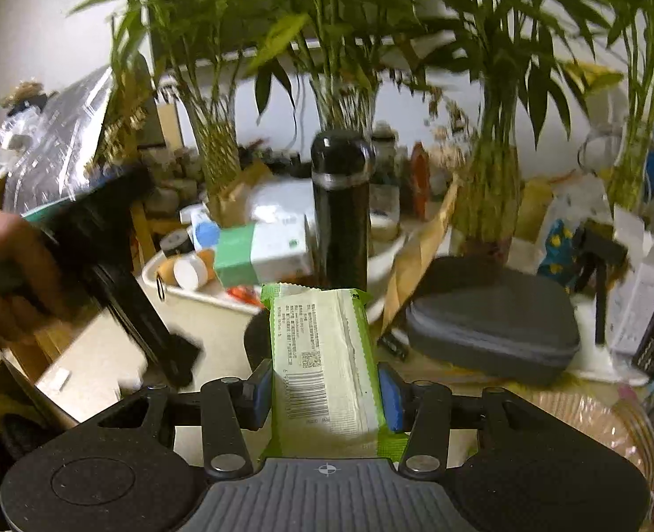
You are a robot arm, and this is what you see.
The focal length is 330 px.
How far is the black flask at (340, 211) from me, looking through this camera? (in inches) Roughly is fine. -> 14 in.
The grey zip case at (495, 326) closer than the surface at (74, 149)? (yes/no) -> yes
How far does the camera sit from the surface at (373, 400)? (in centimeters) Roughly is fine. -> The surface at (373, 400) sits about 12 cm away.
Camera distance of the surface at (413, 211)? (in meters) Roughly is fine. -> Looks like 0.79 m.
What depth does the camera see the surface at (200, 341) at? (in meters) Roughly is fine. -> I'd estimate 0.43 m.
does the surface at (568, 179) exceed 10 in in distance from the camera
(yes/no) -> yes
